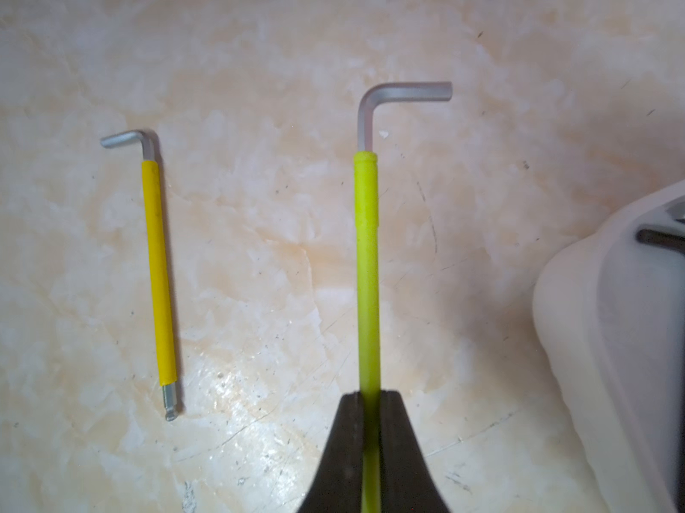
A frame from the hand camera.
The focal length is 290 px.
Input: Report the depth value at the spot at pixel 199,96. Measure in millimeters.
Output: About 222mm from the camera.
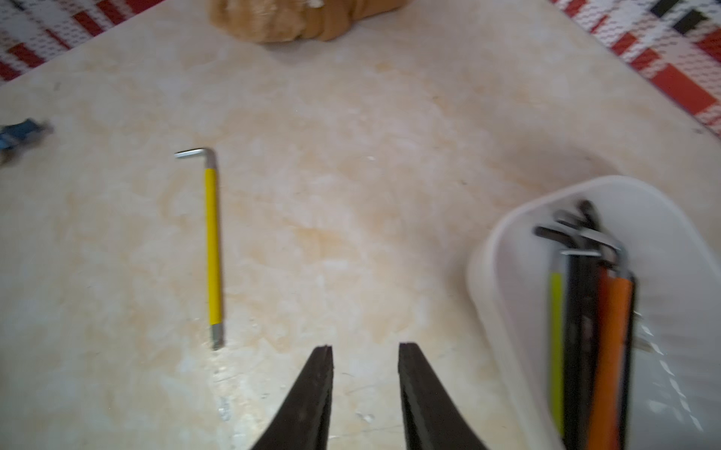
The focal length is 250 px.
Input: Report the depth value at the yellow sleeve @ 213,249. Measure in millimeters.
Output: About 238mm from the camera.
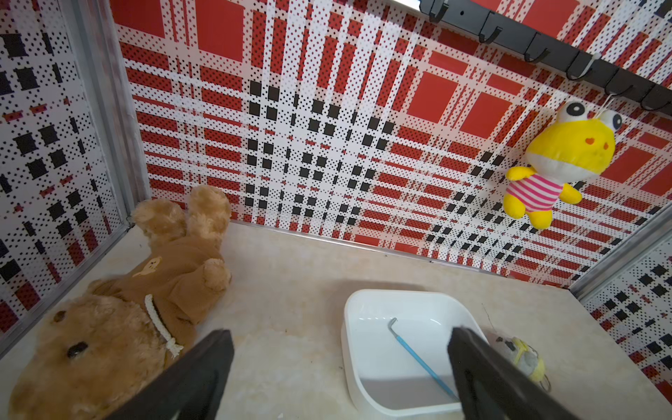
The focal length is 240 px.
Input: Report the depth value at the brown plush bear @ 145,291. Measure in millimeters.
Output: About 279mm from the camera.
